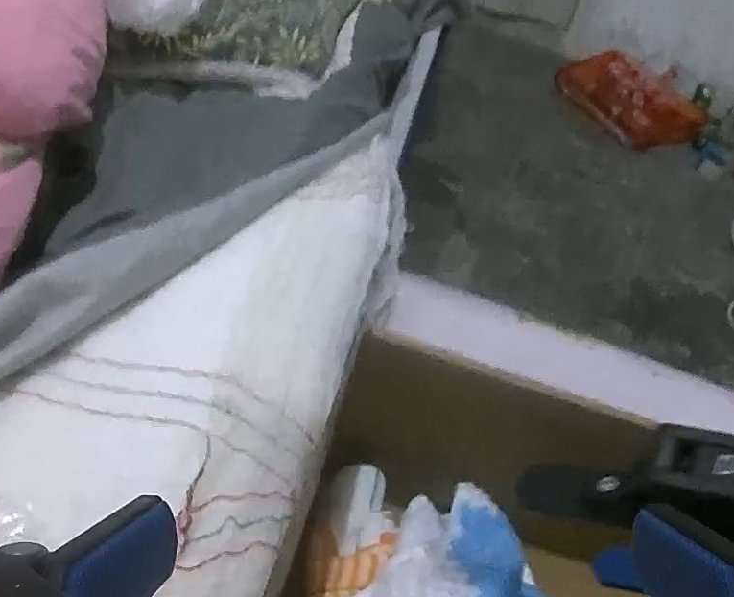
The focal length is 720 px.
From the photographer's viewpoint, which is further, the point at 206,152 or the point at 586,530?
the point at 206,152

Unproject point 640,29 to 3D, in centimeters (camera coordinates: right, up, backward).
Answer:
(94.2, 95.3, -226.3)

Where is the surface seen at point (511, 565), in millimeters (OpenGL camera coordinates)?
(60, -112, -282)

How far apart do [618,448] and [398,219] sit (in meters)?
0.281

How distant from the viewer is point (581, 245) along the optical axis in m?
1.459

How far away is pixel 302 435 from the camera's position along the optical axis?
1.047ft

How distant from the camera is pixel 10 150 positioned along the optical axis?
0.388 metres

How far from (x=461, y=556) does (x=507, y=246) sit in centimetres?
116.0

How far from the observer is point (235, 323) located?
1.124ft

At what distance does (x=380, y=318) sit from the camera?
1.509 ft

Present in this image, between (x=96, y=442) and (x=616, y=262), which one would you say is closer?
(x=96, y=442)

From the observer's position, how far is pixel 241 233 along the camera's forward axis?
15.46 inches

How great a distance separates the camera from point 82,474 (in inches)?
10.42

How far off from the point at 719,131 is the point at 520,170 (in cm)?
86.4

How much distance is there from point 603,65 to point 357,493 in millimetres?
1940

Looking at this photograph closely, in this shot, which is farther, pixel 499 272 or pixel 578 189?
pixel 578 189

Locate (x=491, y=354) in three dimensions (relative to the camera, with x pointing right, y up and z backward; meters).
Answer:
(0.083, -0.037, -0.471)

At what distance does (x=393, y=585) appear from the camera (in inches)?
10.40

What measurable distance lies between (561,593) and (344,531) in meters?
0.128

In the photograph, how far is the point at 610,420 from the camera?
300mm

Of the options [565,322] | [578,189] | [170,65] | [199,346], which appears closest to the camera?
[199,346]

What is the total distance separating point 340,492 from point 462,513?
0.059m

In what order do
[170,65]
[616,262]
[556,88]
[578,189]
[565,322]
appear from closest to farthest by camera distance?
1. [170,65]
2. [565,322]
3. [616,262]
4. [578,189]
5. [556,88]
